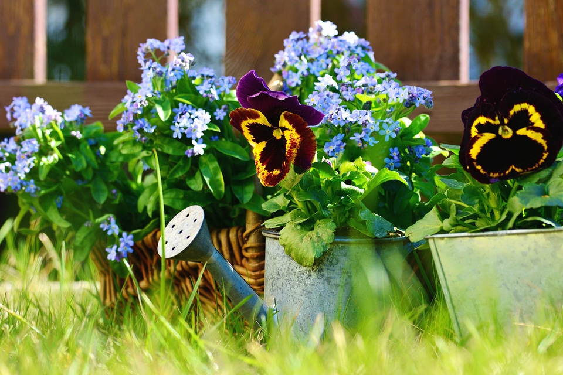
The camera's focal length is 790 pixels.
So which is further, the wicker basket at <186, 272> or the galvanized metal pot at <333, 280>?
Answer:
The wicker basket is further away.
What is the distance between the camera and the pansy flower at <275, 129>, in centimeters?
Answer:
I'd estimate 60.1 cm.
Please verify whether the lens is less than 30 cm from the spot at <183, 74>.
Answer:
no
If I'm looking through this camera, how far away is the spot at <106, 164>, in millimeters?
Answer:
The spot at <106, 164> sits about 808 mm away.
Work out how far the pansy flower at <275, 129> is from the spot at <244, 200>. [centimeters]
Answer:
About 12.9 cm apart.
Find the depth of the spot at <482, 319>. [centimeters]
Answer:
56.9 cm, roughly.
